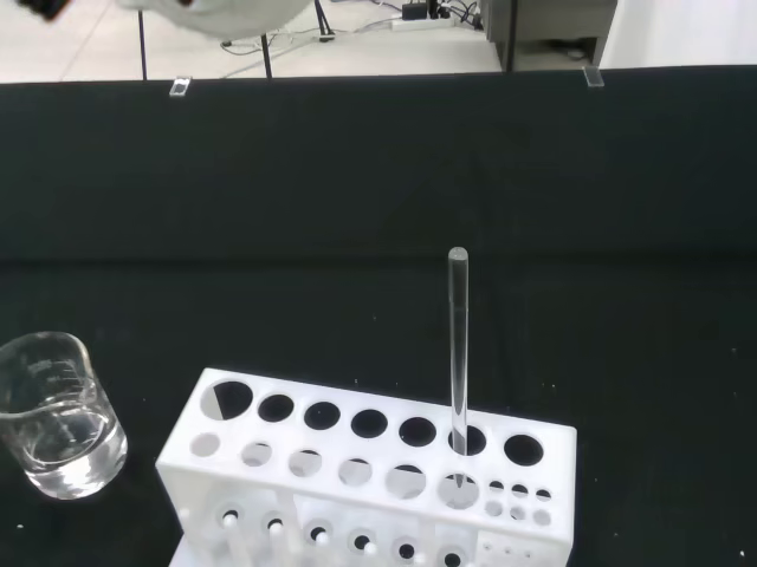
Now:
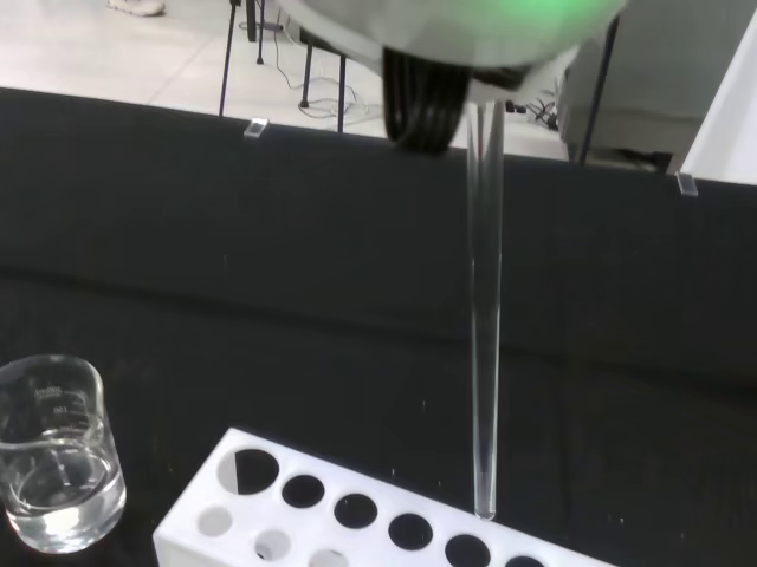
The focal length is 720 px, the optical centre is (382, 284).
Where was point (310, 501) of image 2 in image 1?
[283, 415]
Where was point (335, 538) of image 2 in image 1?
[307, 439]
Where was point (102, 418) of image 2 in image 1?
[92, 378]
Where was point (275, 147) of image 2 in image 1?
[202, 100]
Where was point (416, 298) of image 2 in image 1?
[356, 226]
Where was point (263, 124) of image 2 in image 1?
[186, 83]
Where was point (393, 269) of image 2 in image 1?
[331, 203]
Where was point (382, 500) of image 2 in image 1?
[343, 403]
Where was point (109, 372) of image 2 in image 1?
[91, 340]
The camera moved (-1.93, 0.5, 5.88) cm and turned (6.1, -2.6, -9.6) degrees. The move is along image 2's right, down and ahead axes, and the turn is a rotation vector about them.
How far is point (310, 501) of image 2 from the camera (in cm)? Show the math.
In image 1: (283, 415)
Lens distortion: small
Without the rotation = (283, 415) rotated by (-6.1, 2.6, 9.6) degrees = (287, 479)
Parallax in x = 287 - 310 = -23 px
Pixels from centre = 287 - 382 = -95 px
Depth = (focal length * move right - pixels from centre * move ahead) / parallax = (720 * (-1.93) - (-95) * 5.88) / (-23) = (-1389.6 - (-558.6)) / (-23) = -831 / (-23) = 36.1 cm
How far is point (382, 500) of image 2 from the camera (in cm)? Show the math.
In image 1: (343, 403)
Lens distortion: small
Without the rotation = (343, 403) rotated by (-6.1, 2.6, 9.6) degrees = (349, 477)
Parallax in x = 349 - 382 = -33 px
Pixels from centre = 349 - 382 = -33 px
Depth = (focal length * move right - pixels from centre * move ahead) / parallax = (720 * (-1.93) - (-33) * 5.88) / (-33) = (-1389.6 - (-194.04)) / (-33) = -1195.56 / (-33) = 36.2 cm
